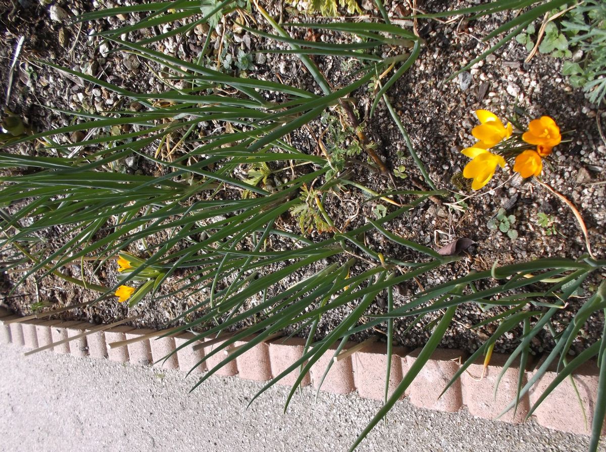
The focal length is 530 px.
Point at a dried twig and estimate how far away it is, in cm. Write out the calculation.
Location: (575, 215)
Opposite edges: (537, 179), (595, 257)
Size in pixels = sqrt((595 - 537)**2 + (257 - 179)**2) = 97 px
Real size ~ 11.5 cm
Distance = focal length * real size / size in pixels = 530 * 11.5 / 97 = 62.8 cm
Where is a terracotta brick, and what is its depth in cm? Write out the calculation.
Location: (487, 388)
Opposite edges: (470, 364), (521, 421)
Size in pixels = sqrt((521 - 470)**2 + (421 - 364)**2) = 76 px
Real size ~ 10.4 cm
Distance = focal length * real size / size in pixels = 530 * 10.4 / 76 = 72.5 cm
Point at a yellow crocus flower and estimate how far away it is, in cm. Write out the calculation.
Location: (481, 166)
Opposite edges: (472, 188), (487, 151)
Size in pixels = sqrt((487 - 472)**2 + (188 - 151)**2) = 40 px
Real size ~ 4.6 cm
Distance = focal length * real size / size in pixels = 530 * 4.6 / 40 = 61.0 cm
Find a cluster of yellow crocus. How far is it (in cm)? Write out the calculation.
Location: (501, 134)
Opposite edges: (464, 154), (559, 134)
Size in pixels = sqrt((559 - 464)**2 + (154 - 134)**2) = 97 px
Real size ~ 10.6 cm
Distance = focal length * real size / size in pixels = 530 * 10.6 / 97 = 57.9 cm
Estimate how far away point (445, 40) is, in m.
0.692
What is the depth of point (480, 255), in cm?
71.9
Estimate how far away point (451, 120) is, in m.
0.709
